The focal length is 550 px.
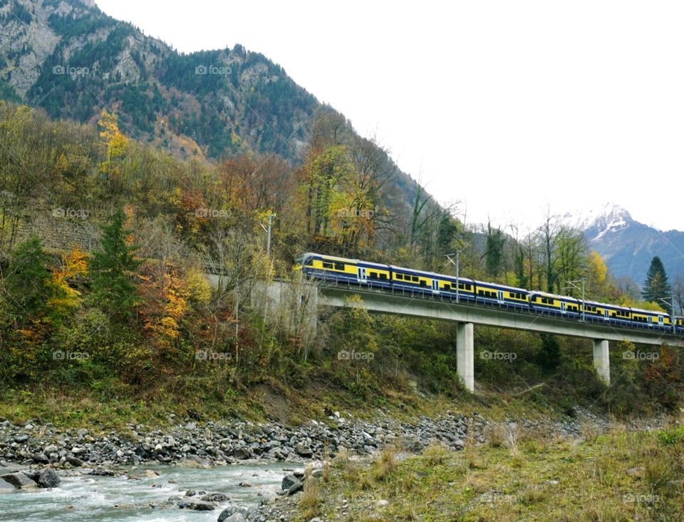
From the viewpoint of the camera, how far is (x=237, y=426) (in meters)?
24.1

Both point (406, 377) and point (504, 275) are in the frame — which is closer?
point (406, 377)

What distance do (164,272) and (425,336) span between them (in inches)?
965

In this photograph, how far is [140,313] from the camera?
27.6 metres

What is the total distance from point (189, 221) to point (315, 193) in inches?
523

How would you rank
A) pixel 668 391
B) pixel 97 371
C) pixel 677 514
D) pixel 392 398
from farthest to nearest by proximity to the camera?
1. pixel 668 391
2. pixel 392 398
3. pixel 97 371
4. pixel 677 514

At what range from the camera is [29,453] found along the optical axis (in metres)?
16.8

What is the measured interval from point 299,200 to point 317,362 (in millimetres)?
21154

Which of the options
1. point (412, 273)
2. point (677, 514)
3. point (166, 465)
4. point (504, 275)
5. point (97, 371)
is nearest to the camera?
point (677, 514)

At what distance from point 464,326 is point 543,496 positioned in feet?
115

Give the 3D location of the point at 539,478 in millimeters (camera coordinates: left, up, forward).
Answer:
(-3567, -3928, 9984)

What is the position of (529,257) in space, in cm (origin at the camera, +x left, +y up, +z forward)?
(-2204, 46, 6475)

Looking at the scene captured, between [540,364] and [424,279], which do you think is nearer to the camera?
[424,279]

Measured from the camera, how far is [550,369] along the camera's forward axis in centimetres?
5222

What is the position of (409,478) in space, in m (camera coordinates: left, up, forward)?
(-1.33, -4.31, 10.93)

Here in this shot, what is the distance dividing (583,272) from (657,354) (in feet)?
36.9

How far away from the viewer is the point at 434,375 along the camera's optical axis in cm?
4131

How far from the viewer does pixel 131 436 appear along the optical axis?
66.2 feet

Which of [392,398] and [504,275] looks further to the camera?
[504,275]

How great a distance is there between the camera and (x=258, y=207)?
149 ft

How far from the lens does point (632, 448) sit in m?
10.7

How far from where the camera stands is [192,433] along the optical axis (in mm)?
22109

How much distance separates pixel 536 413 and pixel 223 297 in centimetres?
2652
